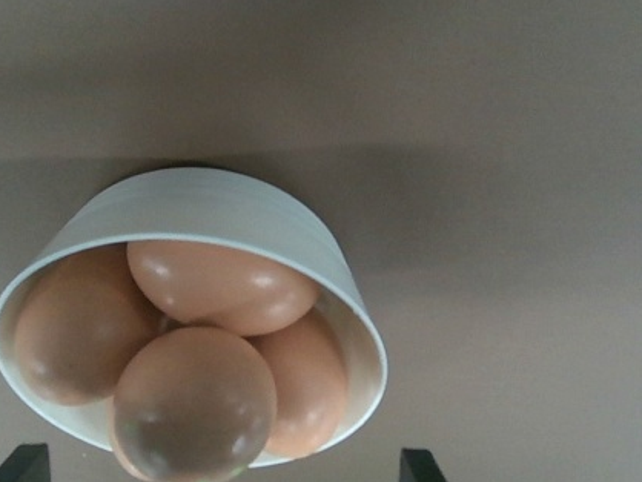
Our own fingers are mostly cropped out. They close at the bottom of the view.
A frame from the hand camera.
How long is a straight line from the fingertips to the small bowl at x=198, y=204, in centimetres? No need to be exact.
Around 7 centimeters
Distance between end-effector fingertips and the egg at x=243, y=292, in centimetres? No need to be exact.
Around 5 centimeters
